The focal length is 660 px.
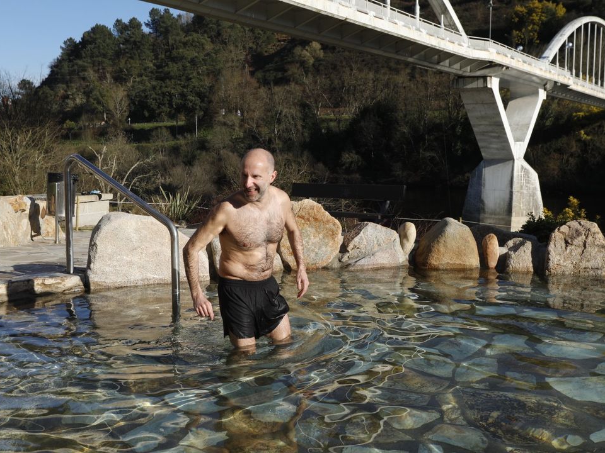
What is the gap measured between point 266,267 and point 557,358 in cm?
230

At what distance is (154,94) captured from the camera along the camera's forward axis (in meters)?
48.2

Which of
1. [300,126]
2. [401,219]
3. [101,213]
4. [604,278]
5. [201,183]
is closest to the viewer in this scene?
[604,278]

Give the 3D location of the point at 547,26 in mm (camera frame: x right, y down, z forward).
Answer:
(21720, -17756, 59046)

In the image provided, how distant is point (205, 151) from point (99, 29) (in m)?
27.4

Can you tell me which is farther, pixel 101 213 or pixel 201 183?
pixel 201 183

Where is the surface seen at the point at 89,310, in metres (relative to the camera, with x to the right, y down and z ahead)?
(-2.05, 0.81, 6.34)

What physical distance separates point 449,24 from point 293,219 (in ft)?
72.7

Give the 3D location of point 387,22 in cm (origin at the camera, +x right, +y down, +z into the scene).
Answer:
(248, -594, 1925)

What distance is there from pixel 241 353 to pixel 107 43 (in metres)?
58.3

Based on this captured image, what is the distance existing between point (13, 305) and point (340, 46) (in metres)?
16.0

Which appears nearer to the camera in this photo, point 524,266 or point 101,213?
point 524,266

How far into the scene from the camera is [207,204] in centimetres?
1733

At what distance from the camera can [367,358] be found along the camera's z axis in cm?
492

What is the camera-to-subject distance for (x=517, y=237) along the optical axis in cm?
1002

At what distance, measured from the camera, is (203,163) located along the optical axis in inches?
1420

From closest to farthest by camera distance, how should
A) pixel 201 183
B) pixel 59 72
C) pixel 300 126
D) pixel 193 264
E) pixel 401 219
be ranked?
pixel 193 264, pixel 401 219, pixel 201 183, pixel 300 126, pixel 59 72

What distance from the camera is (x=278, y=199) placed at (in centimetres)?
474

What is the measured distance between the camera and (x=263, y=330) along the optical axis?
4797 mm

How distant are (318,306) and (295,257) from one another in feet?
5.48

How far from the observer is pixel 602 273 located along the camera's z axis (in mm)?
8851

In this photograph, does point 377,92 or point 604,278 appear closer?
point 604,278

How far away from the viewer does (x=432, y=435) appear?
3.55m
